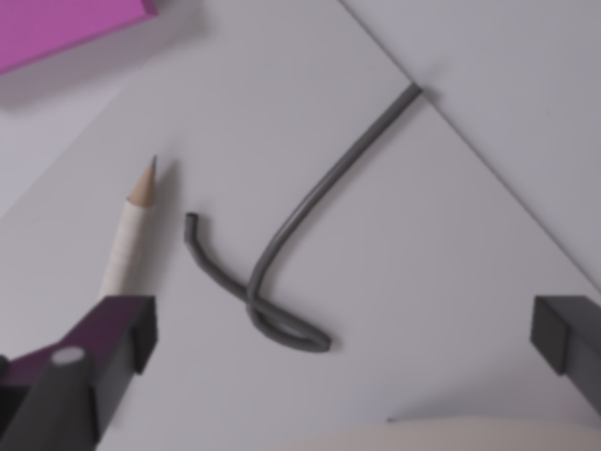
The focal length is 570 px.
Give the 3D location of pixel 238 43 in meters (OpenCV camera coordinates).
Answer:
(-0.025, -0.074, 0.228)

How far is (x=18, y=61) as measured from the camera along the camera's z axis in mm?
213

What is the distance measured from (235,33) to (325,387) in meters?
0.167

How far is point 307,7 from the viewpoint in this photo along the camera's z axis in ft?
0.733

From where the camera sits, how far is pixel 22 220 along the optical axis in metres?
0.251

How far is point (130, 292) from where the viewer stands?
261mm

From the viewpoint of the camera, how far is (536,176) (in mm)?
247

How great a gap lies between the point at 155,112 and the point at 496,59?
0.142 meters

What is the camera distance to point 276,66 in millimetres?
230

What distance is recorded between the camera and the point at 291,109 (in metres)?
0.236

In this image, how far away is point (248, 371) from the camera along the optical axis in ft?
0.898

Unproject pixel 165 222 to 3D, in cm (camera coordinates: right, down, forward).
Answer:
(-6.0, -0.2, 25.1)

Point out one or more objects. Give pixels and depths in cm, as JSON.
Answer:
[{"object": "marker", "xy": [130, 235], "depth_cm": 24.0}, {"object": "block", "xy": [20, 12], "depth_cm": 20.7}]
